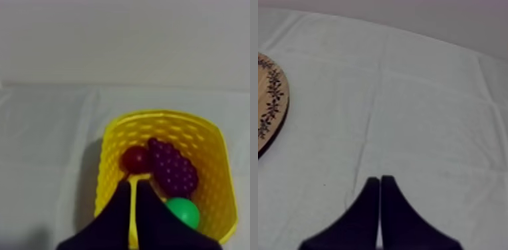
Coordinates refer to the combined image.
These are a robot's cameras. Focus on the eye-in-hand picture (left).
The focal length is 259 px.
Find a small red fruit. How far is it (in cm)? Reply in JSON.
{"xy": [135, 159], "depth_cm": 46.0}
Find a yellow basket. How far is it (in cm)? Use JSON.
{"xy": [213, 143], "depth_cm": 41.0}
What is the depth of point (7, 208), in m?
0.445
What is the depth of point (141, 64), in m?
0.601
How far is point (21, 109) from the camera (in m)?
0.607
